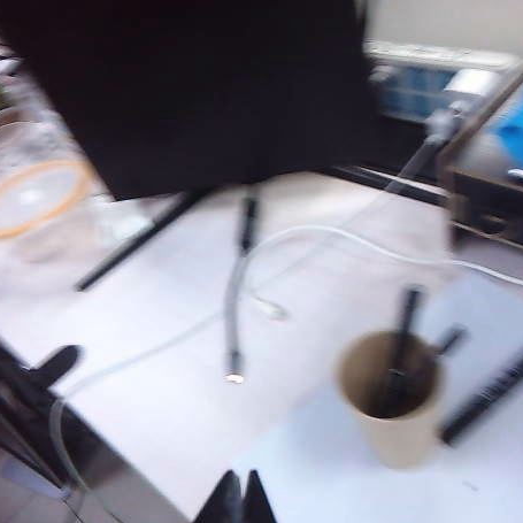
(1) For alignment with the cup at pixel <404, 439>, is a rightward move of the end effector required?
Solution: Yes
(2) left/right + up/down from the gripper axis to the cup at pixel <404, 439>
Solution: 8.0 centimetres right / 20.0 centimetres down
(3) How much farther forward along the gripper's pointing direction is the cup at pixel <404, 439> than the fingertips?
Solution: 18.4 centimetres
